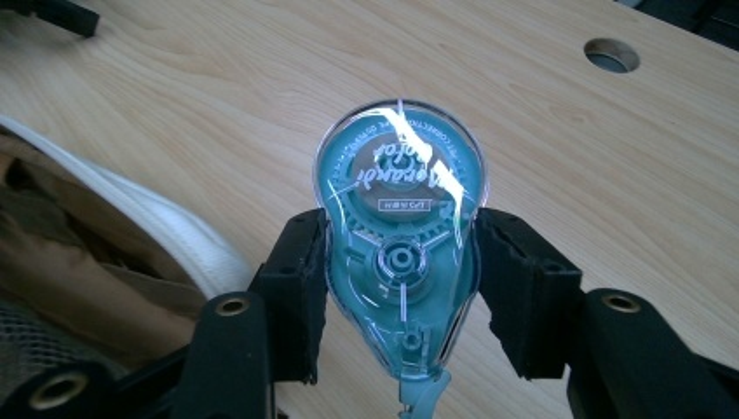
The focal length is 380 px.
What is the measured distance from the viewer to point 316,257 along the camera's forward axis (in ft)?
0.261

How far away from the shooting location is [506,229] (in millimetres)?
85

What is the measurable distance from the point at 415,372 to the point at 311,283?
3.0cm

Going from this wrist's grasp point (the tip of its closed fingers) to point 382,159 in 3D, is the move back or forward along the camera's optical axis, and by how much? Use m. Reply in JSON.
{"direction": "back", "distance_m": 0.021}

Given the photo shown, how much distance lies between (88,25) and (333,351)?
353 millimetres

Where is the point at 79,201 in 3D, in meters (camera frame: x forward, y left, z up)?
(0.173, 0.133, 0.003)

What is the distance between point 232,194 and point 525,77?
0.260 metres

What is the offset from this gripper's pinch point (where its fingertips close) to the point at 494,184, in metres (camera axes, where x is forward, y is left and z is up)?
(0.157, -0.080, 0.024)

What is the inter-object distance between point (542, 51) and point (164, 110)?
0.332 m

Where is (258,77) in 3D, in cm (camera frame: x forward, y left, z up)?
(32.0, 9.3, 11.1)

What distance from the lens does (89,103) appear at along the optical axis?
0.301m

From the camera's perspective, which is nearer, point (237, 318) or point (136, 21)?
point (237, 318)

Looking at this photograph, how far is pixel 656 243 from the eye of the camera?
24.8 centimetres

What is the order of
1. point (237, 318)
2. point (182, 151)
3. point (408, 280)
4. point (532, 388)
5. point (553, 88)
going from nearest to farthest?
1. point (237, 318)
2. point (408, 280)
3. point (532, 388)
4. point (182, 151)
5. point (553, 88)

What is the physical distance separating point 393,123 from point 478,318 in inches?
6.40

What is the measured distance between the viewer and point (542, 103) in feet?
1.020

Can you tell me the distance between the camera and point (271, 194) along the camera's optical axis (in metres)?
0.259

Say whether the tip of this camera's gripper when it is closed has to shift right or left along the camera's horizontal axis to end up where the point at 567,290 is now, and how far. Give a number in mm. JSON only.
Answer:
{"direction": "right", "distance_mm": 27}

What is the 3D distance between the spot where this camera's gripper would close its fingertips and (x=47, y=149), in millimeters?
135

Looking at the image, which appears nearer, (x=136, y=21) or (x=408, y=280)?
(x=408, y=280)

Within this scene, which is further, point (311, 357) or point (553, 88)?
point (553, 88)

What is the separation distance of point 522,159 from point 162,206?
0.240m

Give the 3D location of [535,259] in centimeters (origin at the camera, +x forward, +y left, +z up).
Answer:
(7.2, -3.2, -1.0)

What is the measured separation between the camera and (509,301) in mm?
78

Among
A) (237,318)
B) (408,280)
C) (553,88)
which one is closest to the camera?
(237,318)

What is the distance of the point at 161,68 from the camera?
32.4 centimetres

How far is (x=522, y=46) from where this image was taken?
0.349m
